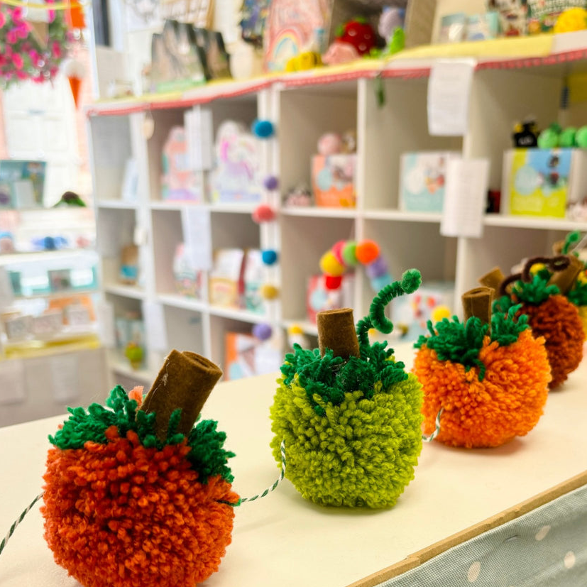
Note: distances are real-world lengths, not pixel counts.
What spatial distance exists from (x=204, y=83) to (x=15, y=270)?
123 centimetres

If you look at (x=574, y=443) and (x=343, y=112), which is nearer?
(x=574, y=443)

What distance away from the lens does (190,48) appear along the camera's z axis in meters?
2.46

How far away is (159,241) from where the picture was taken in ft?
9.36

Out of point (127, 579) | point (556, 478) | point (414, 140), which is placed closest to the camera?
point (127, 579)

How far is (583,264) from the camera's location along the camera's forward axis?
3.41 feet

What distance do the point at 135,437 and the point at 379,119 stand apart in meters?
1.67

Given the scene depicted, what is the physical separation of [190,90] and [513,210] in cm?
137

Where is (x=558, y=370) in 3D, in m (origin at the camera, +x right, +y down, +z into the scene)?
(0.35, 0.10, 0.82)

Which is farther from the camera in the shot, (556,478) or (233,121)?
(233,121)

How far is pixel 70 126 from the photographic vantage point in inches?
148

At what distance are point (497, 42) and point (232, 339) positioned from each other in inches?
59.1

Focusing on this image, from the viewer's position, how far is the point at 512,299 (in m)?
0.88

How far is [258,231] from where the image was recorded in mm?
2706

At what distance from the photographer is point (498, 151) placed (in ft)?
5.83

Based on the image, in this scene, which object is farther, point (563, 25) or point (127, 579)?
point (563, 25)

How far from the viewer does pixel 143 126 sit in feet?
8.87

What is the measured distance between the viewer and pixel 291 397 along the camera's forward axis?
56cm

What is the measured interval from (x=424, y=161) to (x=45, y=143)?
8.65ft

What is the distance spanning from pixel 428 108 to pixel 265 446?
4.65ft

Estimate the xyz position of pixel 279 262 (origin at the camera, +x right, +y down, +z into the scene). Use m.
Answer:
(-0.05, -0.11, 2.25)

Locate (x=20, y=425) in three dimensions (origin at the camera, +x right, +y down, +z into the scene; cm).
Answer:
(-31, 15, 73)

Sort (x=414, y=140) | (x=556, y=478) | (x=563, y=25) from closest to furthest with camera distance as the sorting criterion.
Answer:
(x=556, y=478), (x=563, y=25), (x=414, y=140)
